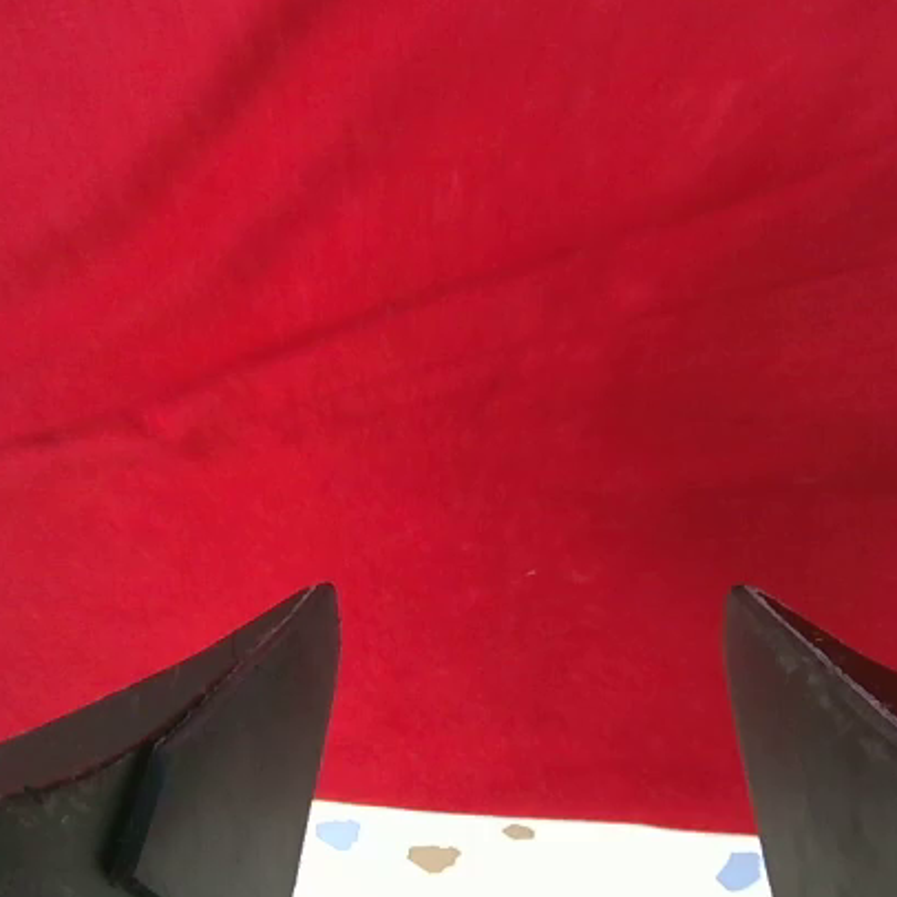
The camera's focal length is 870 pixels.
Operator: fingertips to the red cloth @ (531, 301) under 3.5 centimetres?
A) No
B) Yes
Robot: A)
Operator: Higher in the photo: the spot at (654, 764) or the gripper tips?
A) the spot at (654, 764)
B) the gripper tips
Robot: B)
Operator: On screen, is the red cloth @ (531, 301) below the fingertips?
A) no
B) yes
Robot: A)
